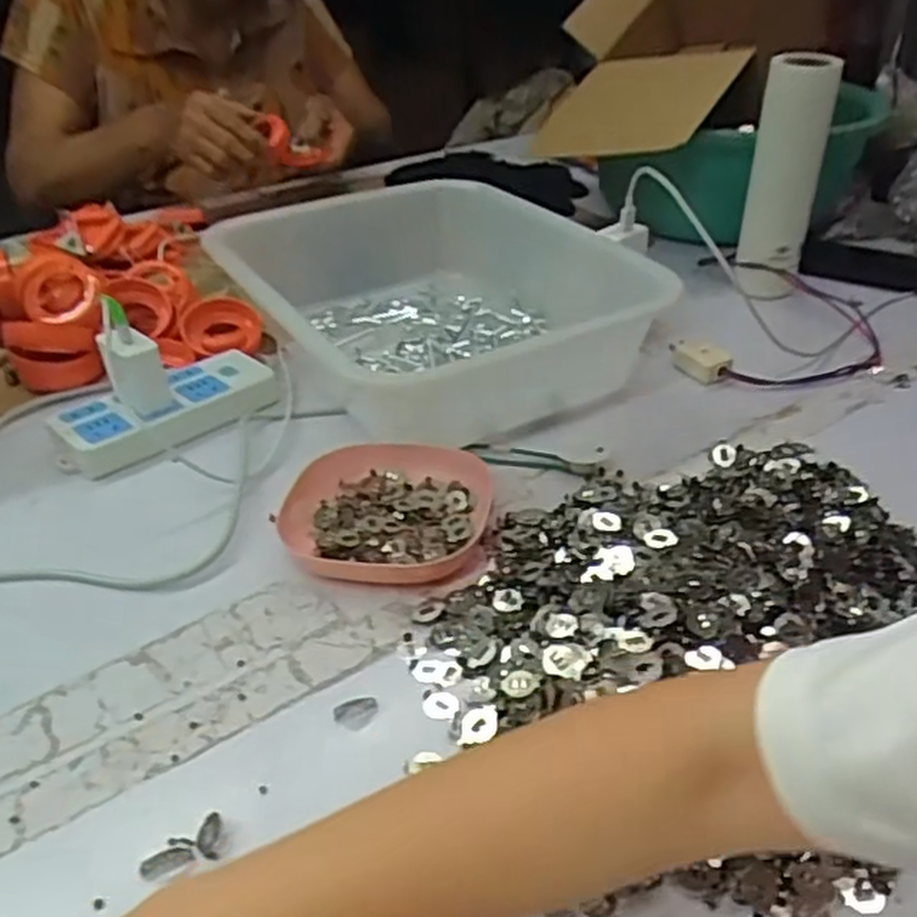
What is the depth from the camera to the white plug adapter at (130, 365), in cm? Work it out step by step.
Edges: (121, 326), (150, 414)
True span across the view ≈ 6.9 cm
Span in pixels = √((150 − 121)² + (414 − 326)²) = 93 px
Focal length ≈ 830 px
Depth = focal length × true span ÷ span in pixels = 830 × 6.9 ÷ 93 = 61.6 cm
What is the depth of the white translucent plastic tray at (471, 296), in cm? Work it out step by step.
Edges: (203, 239), (680, 293)
True span across the view ≈ 41.6 cm
Span in pixels = √((680 − 203)² + (293 − 239)²) = 480 px
Depth = focal length × true span ÷ span in pixels = 830 × 41.6 ÷ 480 = 71.9 cm
